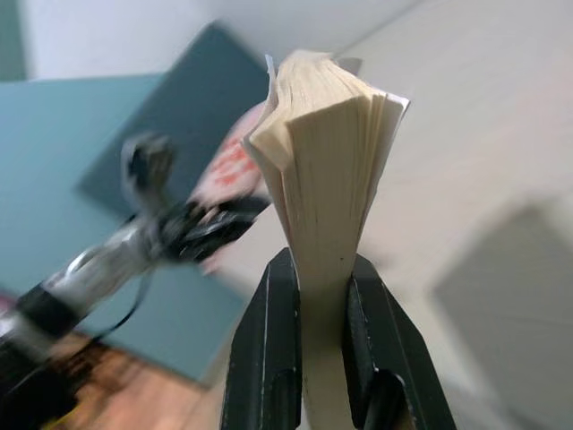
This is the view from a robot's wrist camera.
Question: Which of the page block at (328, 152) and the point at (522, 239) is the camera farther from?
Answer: the point at (522, 239)

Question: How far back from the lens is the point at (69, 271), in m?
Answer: ~0.367 m

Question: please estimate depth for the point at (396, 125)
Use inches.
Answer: ~2.8 in

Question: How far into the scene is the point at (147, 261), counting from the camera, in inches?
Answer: ~15.2 in

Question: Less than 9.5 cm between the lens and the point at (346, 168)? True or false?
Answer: true

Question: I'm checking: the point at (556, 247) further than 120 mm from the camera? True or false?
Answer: true

